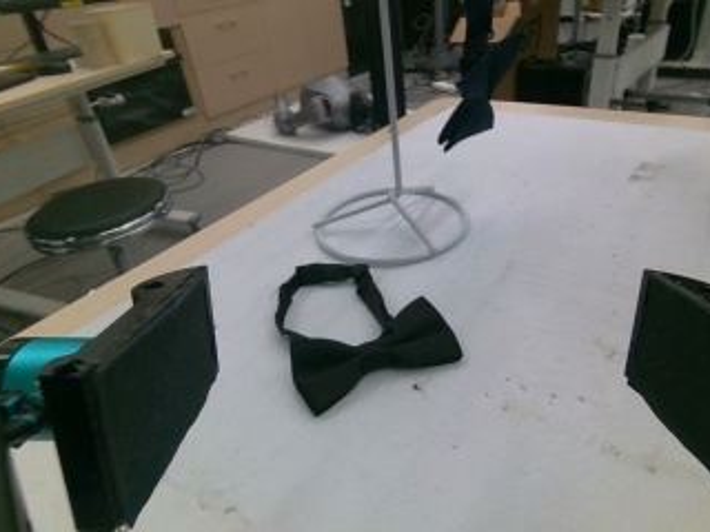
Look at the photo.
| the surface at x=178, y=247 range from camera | 49.8 cm |
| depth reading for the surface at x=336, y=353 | 28.4 cm |
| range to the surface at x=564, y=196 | 44.2 cm |
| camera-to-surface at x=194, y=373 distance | 8.2 cm |
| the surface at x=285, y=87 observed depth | 308.3 cm |
